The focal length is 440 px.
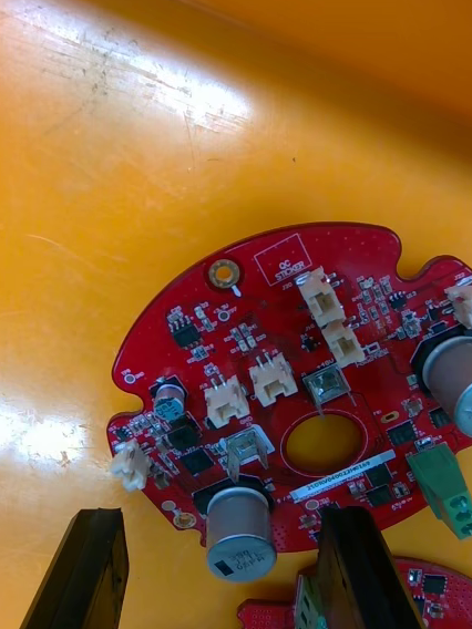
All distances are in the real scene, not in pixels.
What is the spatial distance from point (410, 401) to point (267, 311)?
41 mm

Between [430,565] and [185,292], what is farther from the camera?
[430,565]

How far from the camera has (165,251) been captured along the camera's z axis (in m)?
0.10

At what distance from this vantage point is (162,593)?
0.13m

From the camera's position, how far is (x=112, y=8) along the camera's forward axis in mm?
86

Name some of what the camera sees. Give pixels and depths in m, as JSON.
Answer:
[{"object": "circuit board", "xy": [303, 381], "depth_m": 0.096}]

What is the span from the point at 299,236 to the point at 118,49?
0.05 m

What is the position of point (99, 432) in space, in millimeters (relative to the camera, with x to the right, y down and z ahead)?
(-36, 31, 114)

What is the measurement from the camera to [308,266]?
0.09 metres

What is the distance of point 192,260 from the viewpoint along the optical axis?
100 mm

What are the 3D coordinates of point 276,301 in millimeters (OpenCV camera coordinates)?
(8, -3, 88)

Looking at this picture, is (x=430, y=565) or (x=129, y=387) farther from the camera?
(x=430, y=565)

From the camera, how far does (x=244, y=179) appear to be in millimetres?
95

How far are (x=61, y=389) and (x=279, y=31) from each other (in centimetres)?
9.6

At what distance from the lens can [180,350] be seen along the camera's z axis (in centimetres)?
9.2

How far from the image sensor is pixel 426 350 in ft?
0.30

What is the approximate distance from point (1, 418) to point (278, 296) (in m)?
0.08
